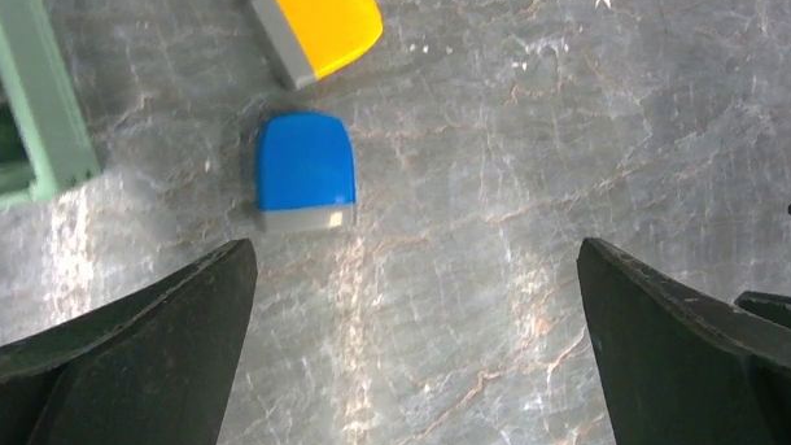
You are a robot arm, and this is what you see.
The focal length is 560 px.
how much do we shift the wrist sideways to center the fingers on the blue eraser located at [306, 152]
That's 4.9 cm left.
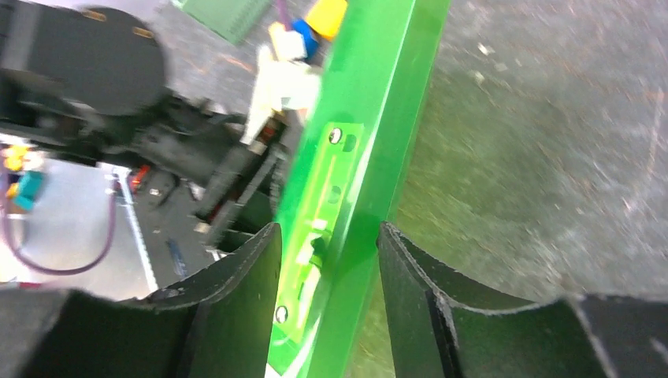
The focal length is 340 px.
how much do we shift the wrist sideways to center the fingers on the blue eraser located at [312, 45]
That's 2.1 cm left.
